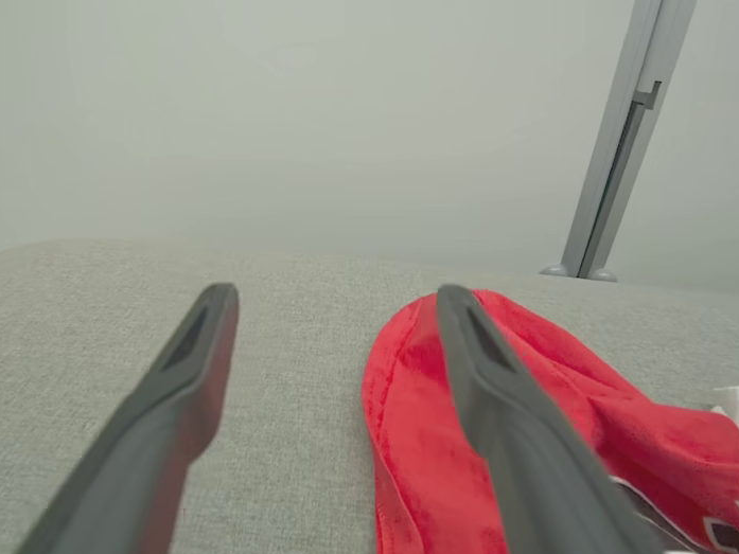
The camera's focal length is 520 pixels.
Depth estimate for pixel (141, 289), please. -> Approximately 37.4 centimeters.
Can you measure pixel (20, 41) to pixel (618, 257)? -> Approximately 86.5 centimeters.
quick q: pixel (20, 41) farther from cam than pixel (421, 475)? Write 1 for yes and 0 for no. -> 1
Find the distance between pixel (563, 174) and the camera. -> Approximately 68.8 centimeters.
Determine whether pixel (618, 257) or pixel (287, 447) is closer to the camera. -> Pixel (287, 447).
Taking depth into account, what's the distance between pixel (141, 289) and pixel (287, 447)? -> Approximately 19.3 centimeters.
